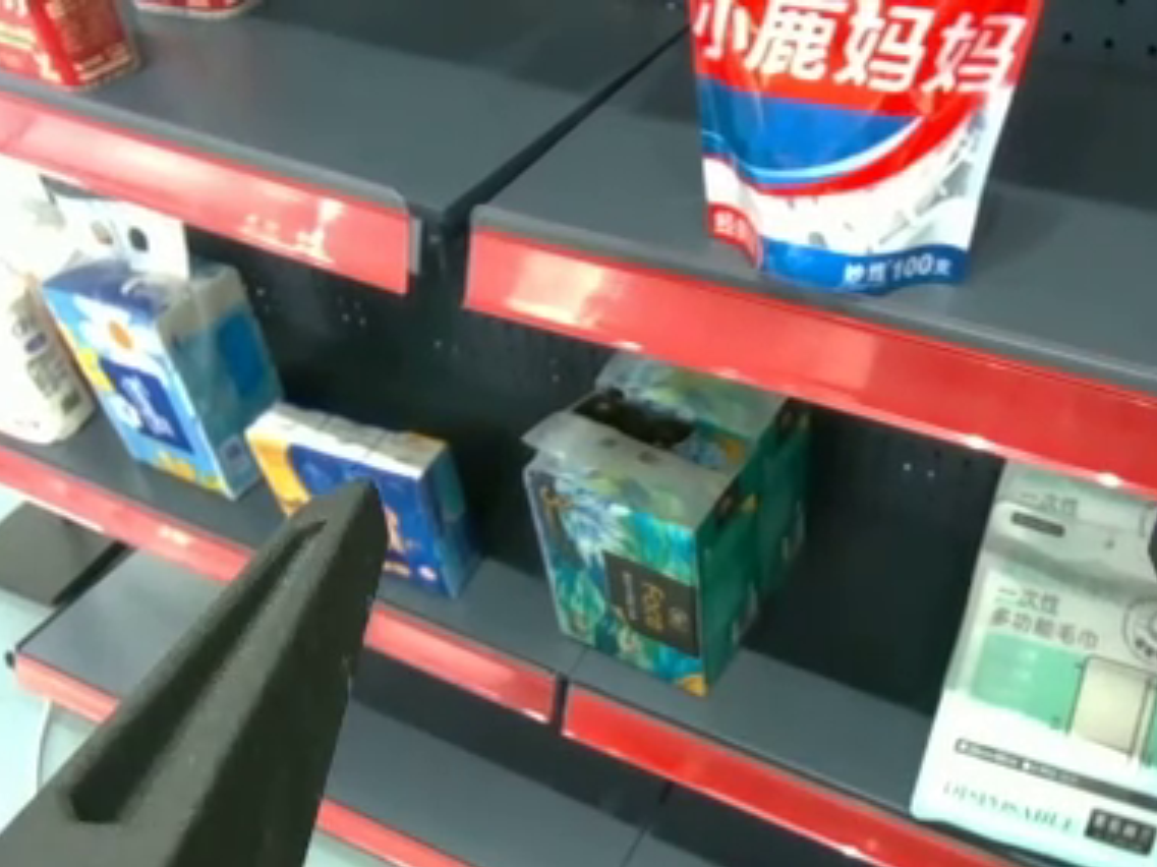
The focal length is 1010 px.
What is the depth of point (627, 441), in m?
0.655
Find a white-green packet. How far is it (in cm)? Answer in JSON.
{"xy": [1069, 688], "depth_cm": 66.5}
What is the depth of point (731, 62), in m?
0.397
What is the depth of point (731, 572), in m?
0.697
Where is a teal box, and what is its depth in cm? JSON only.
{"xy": [667, 520], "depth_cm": 61.5}
